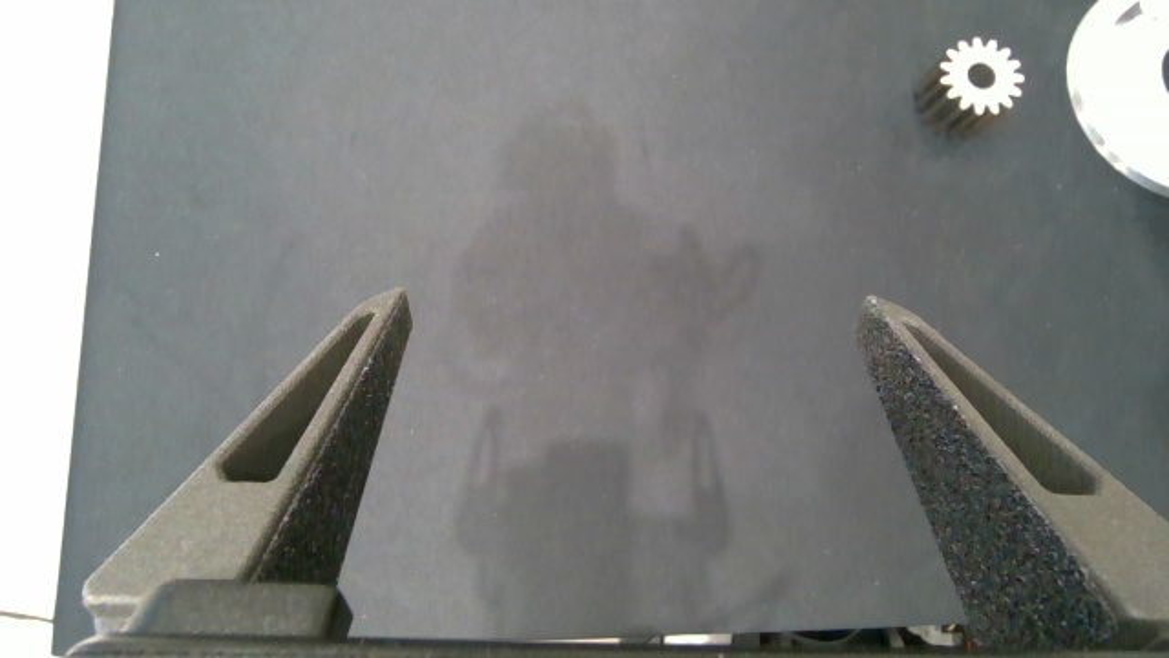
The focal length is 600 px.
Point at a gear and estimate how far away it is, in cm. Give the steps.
Pixel: (968, 90)
Endpoints: (943, 60), (997, 114)
Size in the image = sqrt((997 - 943)^2 + (114 - 60)^2) = 76 px
Actual size: about 3.9 cm
Distance = focal length * actual size / size in the image = 600 * 3.9 / 76 = 30.8 cm
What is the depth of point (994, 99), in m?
0.298
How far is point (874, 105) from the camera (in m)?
0.325
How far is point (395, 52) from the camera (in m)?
0.325
